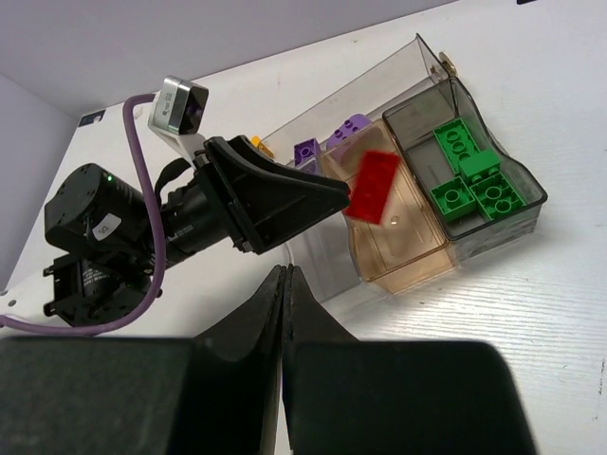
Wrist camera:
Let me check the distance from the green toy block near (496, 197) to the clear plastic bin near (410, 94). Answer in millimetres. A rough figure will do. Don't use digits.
One hundred ninety-one millimetres.

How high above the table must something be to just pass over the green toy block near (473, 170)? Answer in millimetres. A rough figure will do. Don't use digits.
Thirty-seven millimetres.

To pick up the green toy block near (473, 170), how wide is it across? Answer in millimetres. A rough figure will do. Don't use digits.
Twenty-four millimetres.

